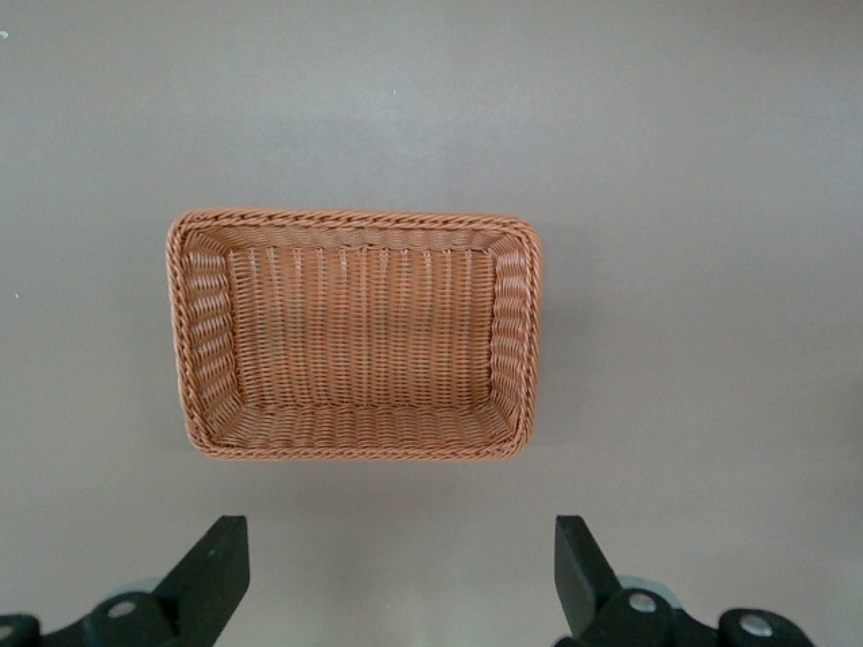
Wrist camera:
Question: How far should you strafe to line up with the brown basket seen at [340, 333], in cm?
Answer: 9.1 centimetres to the left

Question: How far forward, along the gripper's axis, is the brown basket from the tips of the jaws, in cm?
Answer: 39.2 centimetres

